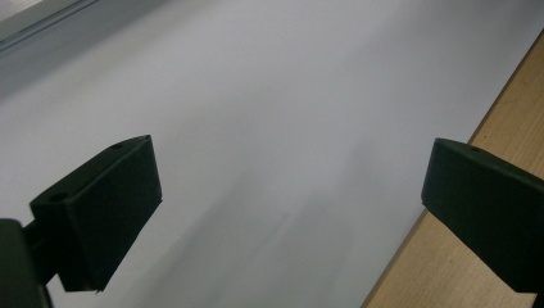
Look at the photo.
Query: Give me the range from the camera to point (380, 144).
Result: 14.4 cm
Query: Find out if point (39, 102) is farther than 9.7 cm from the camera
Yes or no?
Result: yes
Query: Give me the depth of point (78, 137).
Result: 14.6 cm
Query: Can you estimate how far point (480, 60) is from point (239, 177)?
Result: 16.6 cm
